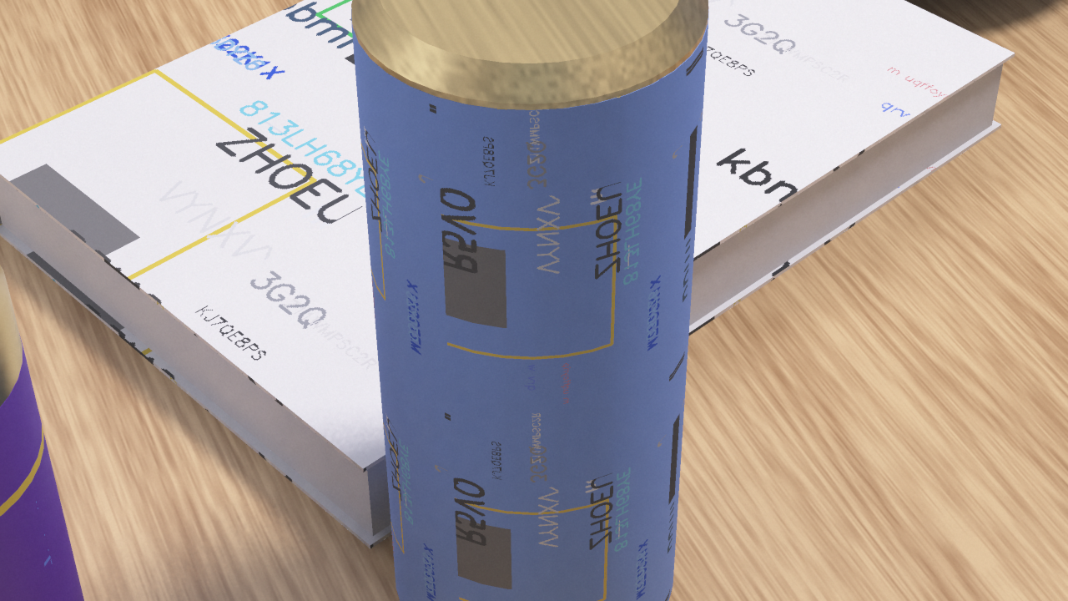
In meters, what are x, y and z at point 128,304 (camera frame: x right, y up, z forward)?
(-0.089, -0.001, 0.414)

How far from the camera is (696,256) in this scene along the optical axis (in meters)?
0.406

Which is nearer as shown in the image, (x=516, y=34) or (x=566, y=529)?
(x=516, y=34)

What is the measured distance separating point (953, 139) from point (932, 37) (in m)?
0.026

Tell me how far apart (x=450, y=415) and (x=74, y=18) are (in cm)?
26.5

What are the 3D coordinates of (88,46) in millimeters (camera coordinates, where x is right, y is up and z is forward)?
(-121, 69, 512)

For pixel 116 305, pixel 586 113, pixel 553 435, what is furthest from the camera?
pixel 116 305

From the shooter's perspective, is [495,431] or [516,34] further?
[495,431]

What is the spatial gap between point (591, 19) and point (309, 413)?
0.128 meters

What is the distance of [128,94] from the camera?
45.4 centimetres

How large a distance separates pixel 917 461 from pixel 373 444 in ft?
0.372

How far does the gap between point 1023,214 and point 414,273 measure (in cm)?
21.3

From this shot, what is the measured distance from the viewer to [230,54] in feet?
1.533

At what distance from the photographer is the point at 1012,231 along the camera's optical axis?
1.470 ft

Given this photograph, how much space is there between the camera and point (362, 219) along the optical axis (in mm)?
416

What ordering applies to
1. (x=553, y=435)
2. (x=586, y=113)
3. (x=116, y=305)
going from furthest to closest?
(x=116, y=305)
(x=553, y=435)
(x=586, y=113)

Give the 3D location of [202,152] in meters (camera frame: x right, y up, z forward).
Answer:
(-0.076, 0.034, 0.436)

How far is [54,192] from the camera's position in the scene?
1.393 feet

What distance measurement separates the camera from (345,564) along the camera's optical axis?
1.212 ft

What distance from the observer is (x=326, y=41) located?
472mm

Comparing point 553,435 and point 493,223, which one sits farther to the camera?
point 553,435

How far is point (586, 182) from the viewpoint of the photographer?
271 mm

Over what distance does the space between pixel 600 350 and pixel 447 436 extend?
1.25 inches
